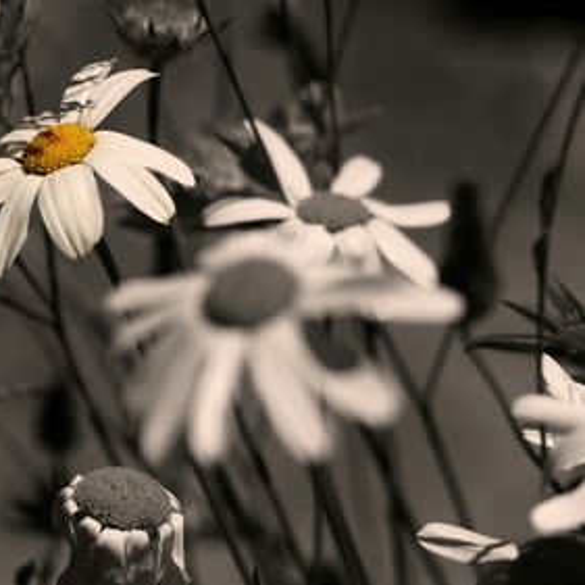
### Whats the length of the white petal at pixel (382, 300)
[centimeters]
1.8cm.

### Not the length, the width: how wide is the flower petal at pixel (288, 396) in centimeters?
0.5cm.

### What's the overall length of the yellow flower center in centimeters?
1.2cm.

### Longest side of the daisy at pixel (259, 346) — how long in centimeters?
3.9cm.

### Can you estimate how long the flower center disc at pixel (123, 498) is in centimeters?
1.5cm.

